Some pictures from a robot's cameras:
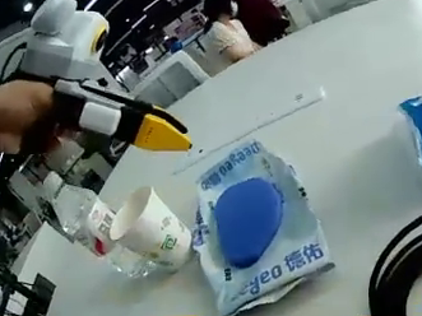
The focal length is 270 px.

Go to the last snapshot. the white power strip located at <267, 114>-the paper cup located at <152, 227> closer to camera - The paper cup.
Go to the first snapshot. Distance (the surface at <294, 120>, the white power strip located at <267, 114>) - 7.8 cm.
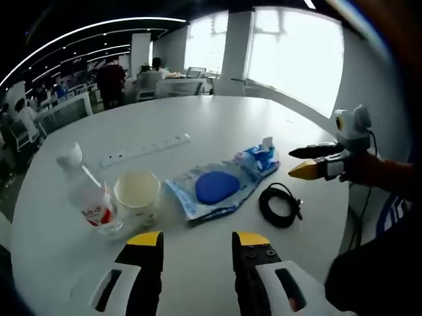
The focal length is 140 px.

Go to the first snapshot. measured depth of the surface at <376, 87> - 32.3 cm.
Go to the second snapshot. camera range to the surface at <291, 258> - 20.2 cm.
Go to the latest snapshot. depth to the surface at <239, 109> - 76.6 cm.
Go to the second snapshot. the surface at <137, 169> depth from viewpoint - 35.6 cm.
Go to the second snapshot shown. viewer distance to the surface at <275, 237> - 24.0 cm.
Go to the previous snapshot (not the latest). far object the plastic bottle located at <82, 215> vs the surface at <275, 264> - The plastic bottle located at <82, 215>.
